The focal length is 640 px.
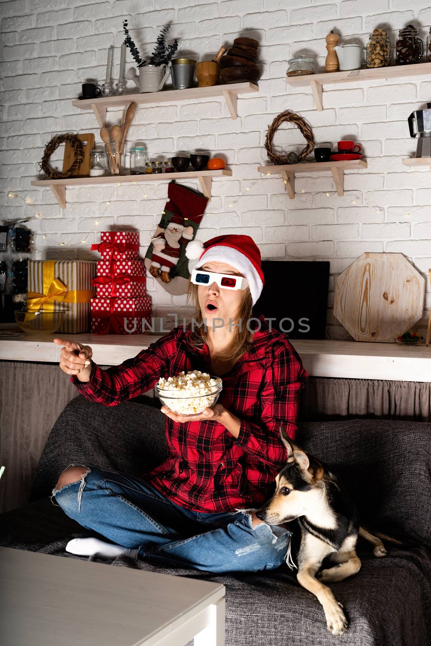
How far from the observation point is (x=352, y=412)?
230 centimetres

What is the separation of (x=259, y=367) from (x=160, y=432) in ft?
2.09

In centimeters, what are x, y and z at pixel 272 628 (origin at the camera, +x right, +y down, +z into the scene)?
(12, 66, 138)

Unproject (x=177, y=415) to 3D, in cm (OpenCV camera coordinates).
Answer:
(-9, 22, 155)

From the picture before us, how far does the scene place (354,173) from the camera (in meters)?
2.83

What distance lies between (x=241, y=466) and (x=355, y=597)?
19.7 inches

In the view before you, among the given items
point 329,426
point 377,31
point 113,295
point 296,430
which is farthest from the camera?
point 113,295

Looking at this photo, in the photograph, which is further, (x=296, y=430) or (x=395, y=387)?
(x=395, y=387)

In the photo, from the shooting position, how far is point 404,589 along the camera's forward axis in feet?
5.04

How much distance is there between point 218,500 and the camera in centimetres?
176

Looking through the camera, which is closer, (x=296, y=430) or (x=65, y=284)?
(x=296, y=430)

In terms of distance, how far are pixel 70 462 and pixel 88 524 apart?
0.57 m

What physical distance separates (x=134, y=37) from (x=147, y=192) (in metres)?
0.77

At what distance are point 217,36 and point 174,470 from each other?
2.14 metres

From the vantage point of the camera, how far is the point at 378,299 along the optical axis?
2.80 m

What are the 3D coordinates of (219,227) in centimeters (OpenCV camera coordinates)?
(2, -46, 311)

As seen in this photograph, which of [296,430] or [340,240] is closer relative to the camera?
[296,430]

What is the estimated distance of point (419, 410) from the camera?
7.36ft

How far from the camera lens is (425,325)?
277 centimetres

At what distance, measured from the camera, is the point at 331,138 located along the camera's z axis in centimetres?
287

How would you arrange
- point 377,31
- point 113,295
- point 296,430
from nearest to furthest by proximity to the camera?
point 296,430
point 377,31
point 113,295

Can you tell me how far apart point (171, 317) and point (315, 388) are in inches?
42.2

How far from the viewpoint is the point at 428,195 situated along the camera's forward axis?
2.73 m
